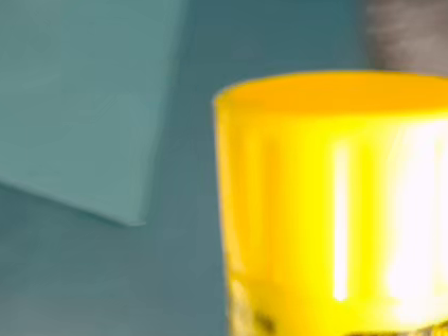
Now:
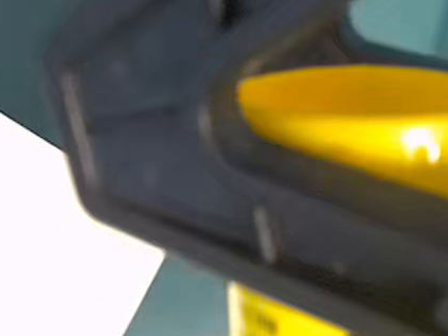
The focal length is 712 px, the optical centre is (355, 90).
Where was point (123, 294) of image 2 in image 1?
out of view
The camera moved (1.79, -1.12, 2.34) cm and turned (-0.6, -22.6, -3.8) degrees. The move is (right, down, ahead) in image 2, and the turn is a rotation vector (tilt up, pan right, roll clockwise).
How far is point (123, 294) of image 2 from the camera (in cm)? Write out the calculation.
In image 1: out of view, so can't triangulate
Depth: about 22.5 cm
